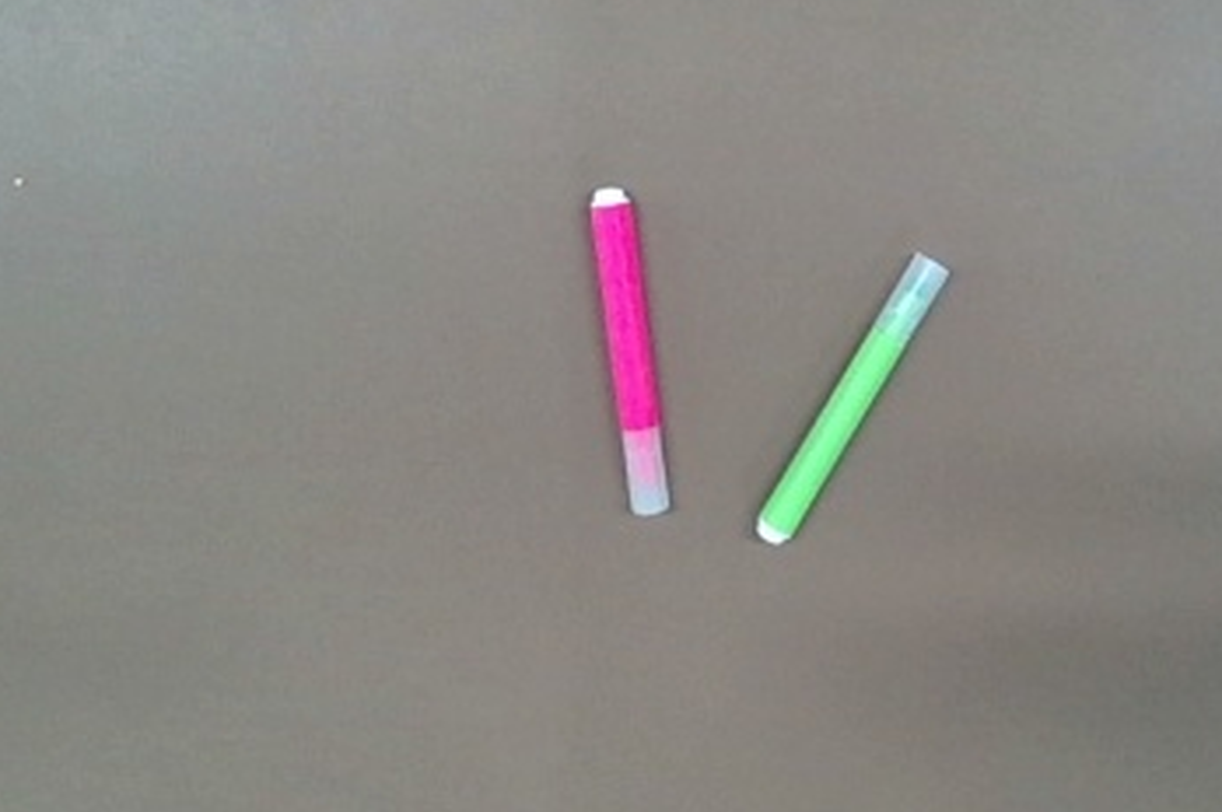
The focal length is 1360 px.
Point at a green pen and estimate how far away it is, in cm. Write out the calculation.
Position in the image: (901, 316)
Edge pixels: (767, 541), (933, 261)
Apparent span = √((933 − 767)² + (541 − 261)²) = 326 px
Actual span ≈ 13.3 cm
Distance from the camera = focal length × actual span ÷ apparent span = 1360 × 13.3 ÷ 326 = 55.5 cm
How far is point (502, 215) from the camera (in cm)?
54.5
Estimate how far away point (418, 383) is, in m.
0.556
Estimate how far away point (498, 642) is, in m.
0.574
